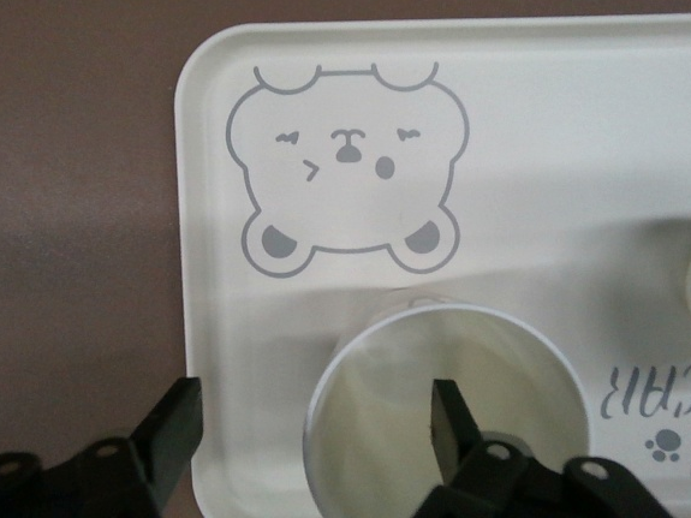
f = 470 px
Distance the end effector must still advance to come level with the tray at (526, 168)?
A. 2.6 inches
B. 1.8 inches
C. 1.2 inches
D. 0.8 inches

B

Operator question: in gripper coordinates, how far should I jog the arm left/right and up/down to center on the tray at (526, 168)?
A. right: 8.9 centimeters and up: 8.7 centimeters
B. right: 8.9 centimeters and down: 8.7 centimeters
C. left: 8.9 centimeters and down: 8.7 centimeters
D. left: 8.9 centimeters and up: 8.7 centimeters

A

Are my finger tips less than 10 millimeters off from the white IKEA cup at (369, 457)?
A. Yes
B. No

B

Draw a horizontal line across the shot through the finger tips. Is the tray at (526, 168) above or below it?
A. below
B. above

B

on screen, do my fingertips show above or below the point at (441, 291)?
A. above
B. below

B

